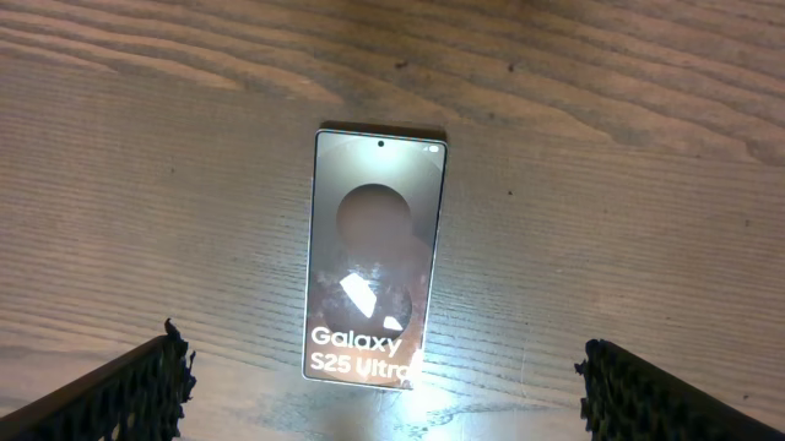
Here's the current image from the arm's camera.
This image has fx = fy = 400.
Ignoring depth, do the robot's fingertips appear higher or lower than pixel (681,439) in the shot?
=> higher
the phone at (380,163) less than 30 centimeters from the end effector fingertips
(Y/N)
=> Y
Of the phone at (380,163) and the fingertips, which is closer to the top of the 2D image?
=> the phone at (380,163)
